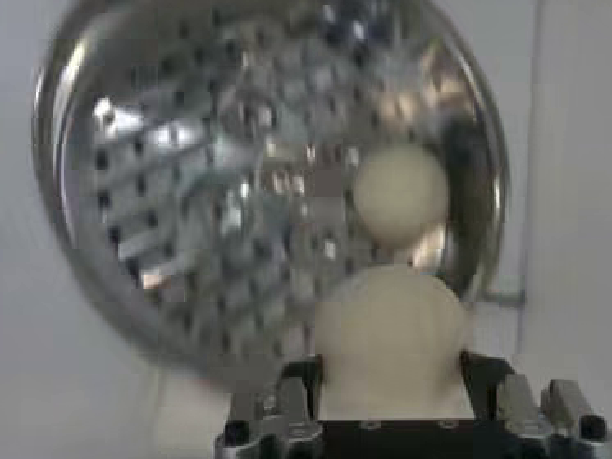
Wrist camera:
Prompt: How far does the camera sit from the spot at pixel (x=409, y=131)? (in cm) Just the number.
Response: 41.7

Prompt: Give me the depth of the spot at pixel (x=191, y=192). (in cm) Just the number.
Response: 37.9

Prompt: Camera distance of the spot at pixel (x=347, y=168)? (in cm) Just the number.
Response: 41.4

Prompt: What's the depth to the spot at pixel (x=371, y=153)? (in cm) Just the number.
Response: 41.1

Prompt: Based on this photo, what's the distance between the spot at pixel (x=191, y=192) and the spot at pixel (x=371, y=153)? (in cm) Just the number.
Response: 13.5

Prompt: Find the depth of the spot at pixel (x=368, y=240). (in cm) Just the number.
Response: 40.8

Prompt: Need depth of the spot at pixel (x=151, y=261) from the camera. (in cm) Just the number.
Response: 36.3

